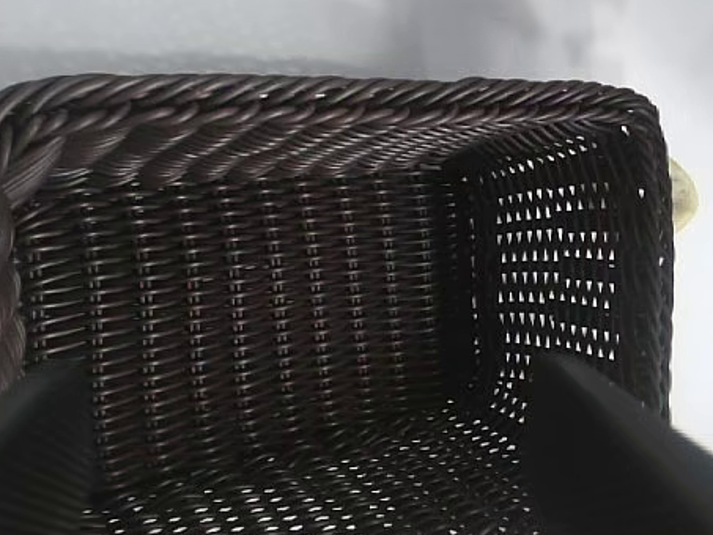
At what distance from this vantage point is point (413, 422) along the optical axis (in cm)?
38.1

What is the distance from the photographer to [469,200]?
0.390 metres

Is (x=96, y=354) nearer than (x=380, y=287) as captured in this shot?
Yes

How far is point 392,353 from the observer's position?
0.378m

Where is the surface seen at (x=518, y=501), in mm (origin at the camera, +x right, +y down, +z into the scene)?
(64, 92, 333)

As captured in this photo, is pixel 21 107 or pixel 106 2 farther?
pixel 106 2

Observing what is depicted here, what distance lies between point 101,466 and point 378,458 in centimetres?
11.4

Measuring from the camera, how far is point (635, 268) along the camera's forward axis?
330 mm

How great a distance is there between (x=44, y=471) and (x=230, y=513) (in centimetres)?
23.8

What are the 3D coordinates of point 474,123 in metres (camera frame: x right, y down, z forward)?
(0.041, -0.050, 0.281)

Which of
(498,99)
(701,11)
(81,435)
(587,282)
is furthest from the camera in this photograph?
(701,11)

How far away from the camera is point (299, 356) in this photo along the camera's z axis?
351 millimetres

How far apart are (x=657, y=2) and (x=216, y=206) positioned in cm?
31.1

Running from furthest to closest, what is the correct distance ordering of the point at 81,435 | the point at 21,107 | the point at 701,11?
the point at 701,11
the point at 21,107
the point at 81,435

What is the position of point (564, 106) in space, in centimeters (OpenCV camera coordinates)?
(7.4, -5.8, 29.3)

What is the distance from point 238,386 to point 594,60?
0.899 feet

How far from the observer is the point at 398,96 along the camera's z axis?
0.830ft

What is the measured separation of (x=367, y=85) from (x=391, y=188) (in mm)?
126

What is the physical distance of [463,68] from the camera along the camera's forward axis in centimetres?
40.6

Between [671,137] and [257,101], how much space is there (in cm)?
35.1

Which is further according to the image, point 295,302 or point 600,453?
point 295,302

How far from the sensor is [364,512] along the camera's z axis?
31.7 cm

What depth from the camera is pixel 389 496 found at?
328 mm
